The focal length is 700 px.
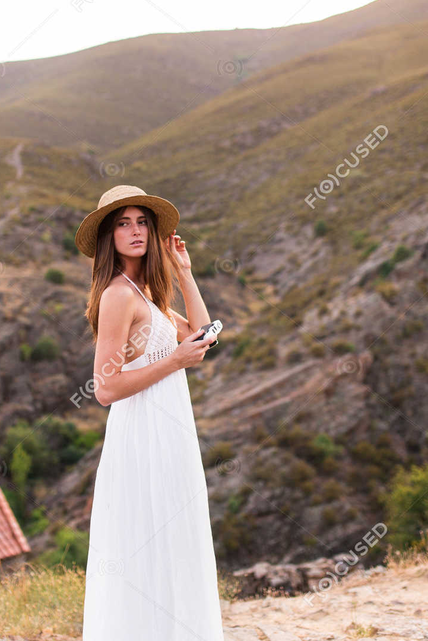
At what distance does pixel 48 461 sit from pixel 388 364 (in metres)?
16.6

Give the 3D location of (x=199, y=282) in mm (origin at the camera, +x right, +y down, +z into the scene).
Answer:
(-847, -2243, 40781)

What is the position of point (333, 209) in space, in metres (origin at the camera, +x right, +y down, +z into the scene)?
(6.73, -6.32, 39.82)

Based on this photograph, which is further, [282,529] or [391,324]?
[391,324]

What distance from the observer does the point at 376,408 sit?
89.4 feet

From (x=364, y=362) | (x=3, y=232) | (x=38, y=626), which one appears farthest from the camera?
(x=3, y=232)

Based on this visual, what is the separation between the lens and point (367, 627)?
229 inches

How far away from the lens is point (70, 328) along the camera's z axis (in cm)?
3946

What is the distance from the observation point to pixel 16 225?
4219 centimetres

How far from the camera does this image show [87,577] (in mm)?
3475

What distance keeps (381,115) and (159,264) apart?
47612 mm

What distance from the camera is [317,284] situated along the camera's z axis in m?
34.4

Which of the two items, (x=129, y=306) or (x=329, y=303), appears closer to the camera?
(x=129, y=306)

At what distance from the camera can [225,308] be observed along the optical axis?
125ft

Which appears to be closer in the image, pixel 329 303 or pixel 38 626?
pixel 38 626

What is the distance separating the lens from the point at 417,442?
87.6 feet

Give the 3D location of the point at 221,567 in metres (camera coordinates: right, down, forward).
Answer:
(0.19, 7.58, 22.31)

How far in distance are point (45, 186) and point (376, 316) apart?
28.6m

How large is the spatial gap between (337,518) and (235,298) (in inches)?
682

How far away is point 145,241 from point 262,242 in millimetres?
38575

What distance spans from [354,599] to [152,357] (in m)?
4.47

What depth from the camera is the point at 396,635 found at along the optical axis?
18.2 ft

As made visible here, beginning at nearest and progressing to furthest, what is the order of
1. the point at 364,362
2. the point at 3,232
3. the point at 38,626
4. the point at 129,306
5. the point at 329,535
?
the point at 129,306
the point at 38,626
the point at 329,535
the point at 364,362
the point at 3,232
